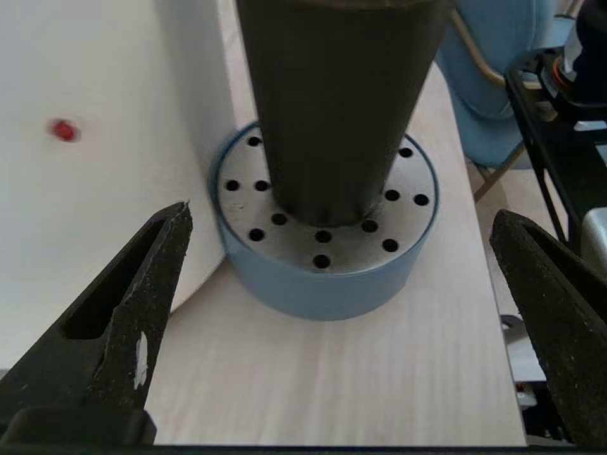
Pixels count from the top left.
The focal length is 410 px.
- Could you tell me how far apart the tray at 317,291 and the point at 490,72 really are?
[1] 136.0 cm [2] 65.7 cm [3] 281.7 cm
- 2
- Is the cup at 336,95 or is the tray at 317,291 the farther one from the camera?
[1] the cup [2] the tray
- 2
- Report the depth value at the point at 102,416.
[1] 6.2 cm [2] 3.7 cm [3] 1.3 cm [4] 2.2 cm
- 1
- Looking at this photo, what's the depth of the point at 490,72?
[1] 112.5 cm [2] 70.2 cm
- 2
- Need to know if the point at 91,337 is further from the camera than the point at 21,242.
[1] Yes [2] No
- 2
